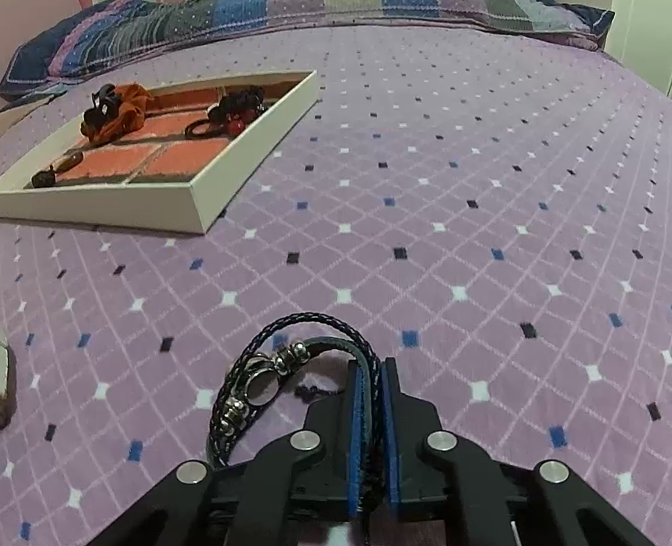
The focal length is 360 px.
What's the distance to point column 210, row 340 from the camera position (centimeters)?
14.8 centimeters.
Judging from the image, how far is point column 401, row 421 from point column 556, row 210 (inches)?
7.7 inches.
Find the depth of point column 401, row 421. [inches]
3.2 inches.
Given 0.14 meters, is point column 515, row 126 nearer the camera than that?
No.
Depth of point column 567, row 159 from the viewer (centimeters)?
25.9 centimeters.
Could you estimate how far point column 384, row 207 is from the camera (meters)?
0.212 meters.
